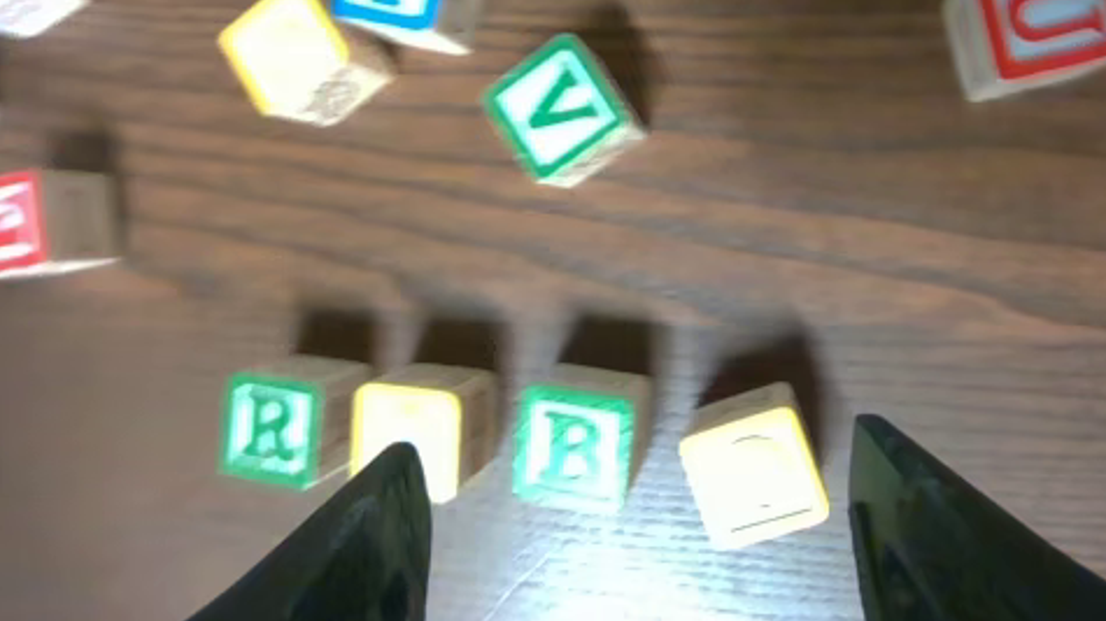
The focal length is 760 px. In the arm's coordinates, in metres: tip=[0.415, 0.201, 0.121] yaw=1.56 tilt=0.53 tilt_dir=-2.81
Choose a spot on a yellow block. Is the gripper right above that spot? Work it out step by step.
Yellow block: pixel (746, 447)
Going straight down, the gripper lands at: (705, 368)
Error right in the picture ≈ 0.012 m
Error up in the picture ≈ -0.016 m
Picture right, in the arm's axes = (cos(yaw), sin(yaw)) = (cos(1.56), sin(1.56)) = (0.011, 1.000)
Picture up, in the arm's axes = (-sin(yaw), cos(yaw)) = (-1.000, 0.011)
Move = error right × picture right + error up × picture up = 0.012 × (0.011, 1.000) + (-0.016) × (-1.000, 0.011) = (0.016, 0.012) m
New position = tip + move = (0.415, 0.201) + (0.016, 0.012) = (0.431, 0.213) m
Distance to move = √(0.016² + 0.012²) = 0.02000 m
Lined up (within 0.02 m)? 0.02000 ≥ 0.02, so no
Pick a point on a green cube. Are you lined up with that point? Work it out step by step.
Green cube: pixel (564, 119)
Going straight down, the gripper lands at: (705, 368)
Error right in the picture ≈ -0.034 m
Error up in the picture ≈ 0.068 m
Picture right, in the arm's axes = (cos(yaw), sin(yaw)) = (cos(1.56), sin(1.56)) = (0.011, 1.000)
Picture up, in the arm's axes = (-sin(yaw), cos(yaw)) = (-1.000, 0.011)
Move = error right × picture right + error up × picture up = -0.034 × (0.011, 1.000) + 0.068 × (-1.000, 0.011) = (-0.068, -0.033) m
New position = tip + move = (0.415, 0.201) + (-0.068, -0.033) = (0.347, 0.168) m
Distance to move = √((-0.068)² + (-0.033)²) = 0.076 m
Lined up (within 0.02 m)? 0.076 ≥ 0.02, so no
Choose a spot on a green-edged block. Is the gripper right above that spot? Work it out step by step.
Green-edged block: pixel (275, 405)
Going straight down, the gripper lands at: (705, 368)
Error right in the picture ≈ -0.120 m
Error up in the picture ≈ -0.010 m
Picture right, in the arm's axes = (cos(yaw), sin(yaw)) = (cos(1.56), sin(1.56)) = (0.011, 1.000)
Picture up, in the arm's axes = (-sin(yaw), cos(yaw)) = (-1.000, 0.011)
Move = error right × picture right + error up × picture up = -0.120 × (0.011, 1.000) + (-0.010) × (-1.000, 0.011) = (0.009, -0.120) m
New position = tip + move = (0.415, 0.201) + (0.009, -0.120) = (0.424, 0.081) m
Distance to move = √(0.009² + (-0.120)²) = 0.120 m
Lined up (within 0.02 m)? 0.120 ≥ 0.02, so no
